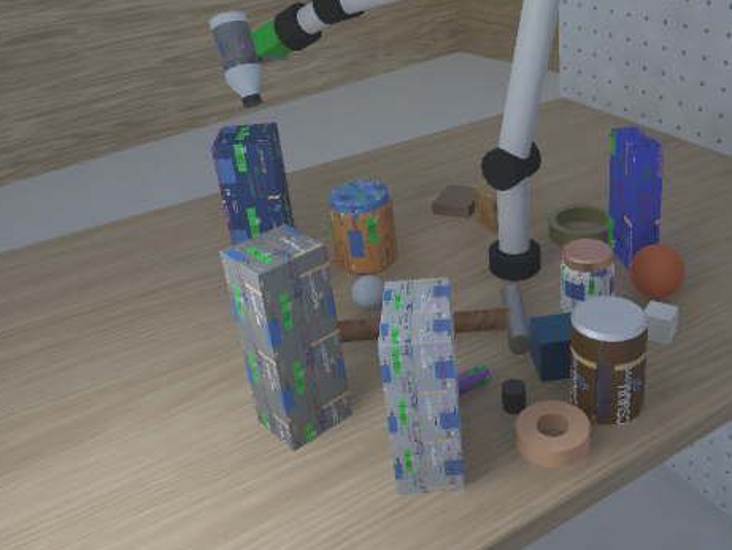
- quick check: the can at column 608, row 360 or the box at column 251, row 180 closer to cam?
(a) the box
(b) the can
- b
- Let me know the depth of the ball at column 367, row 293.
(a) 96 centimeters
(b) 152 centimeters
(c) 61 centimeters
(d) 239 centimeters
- a
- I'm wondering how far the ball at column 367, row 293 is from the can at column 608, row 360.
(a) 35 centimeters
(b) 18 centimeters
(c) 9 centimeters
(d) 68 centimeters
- a
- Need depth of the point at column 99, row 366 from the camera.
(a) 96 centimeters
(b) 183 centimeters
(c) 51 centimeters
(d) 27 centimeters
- a
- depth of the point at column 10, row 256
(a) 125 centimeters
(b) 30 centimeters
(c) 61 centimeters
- a
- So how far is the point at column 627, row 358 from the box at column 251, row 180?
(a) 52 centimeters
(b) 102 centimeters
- a
